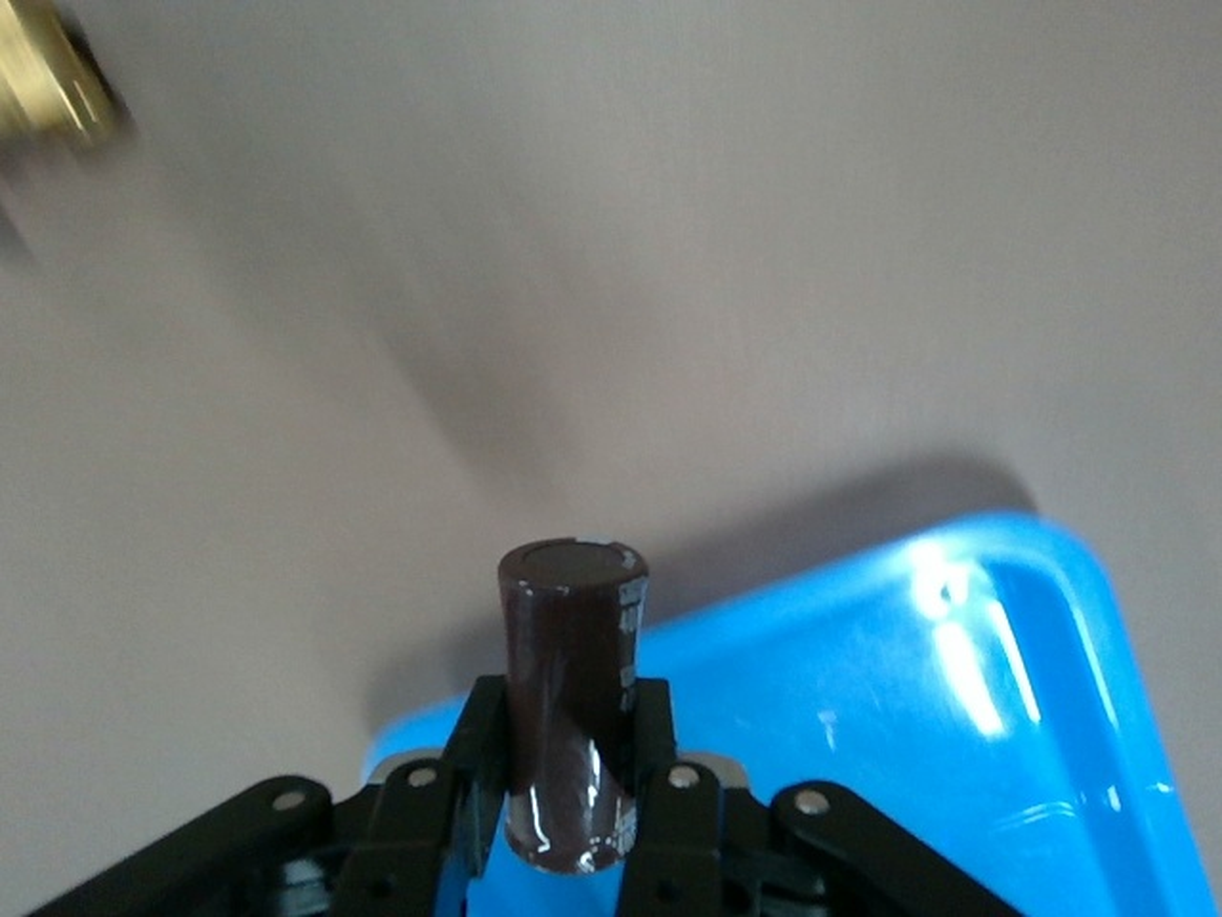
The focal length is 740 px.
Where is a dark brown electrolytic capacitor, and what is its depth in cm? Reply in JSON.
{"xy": [569, 591], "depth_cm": 12.9}
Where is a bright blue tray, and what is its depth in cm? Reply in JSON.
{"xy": [944, 673], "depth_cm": 26.5}
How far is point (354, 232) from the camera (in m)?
0.244
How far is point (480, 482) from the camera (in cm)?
26.5
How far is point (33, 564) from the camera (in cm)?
29.3
